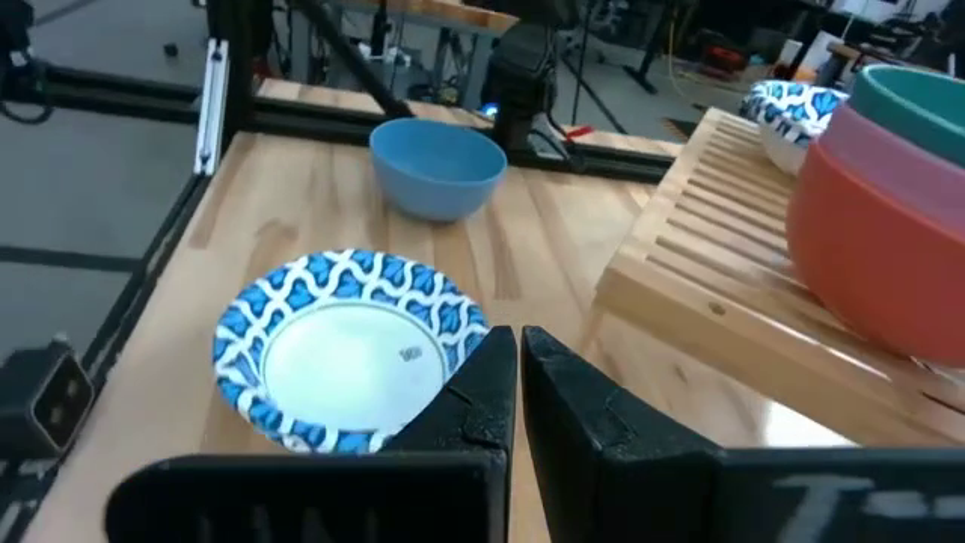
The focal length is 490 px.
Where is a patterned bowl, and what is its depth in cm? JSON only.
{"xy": [350, 346], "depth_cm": 37.4}
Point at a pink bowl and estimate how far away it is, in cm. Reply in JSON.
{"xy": [905, 159], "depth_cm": 18.7}
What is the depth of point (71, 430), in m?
0.276
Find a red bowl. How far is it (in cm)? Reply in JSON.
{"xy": [873, 258], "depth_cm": 20.0}
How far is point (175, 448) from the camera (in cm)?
29.4
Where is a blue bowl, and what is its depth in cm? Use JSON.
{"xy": [438, 163], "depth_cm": 58.9}
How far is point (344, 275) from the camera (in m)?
0.394
